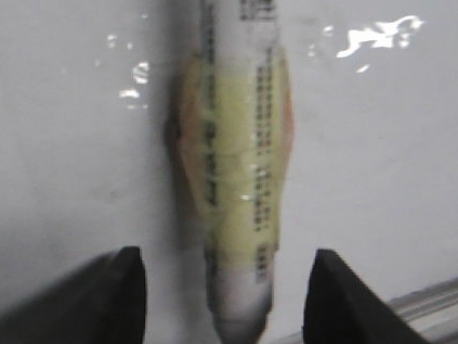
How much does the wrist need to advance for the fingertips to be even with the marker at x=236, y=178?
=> 1.5 centimetres in the pointing direction.
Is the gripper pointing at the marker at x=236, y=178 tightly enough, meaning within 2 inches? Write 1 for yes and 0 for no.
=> 1
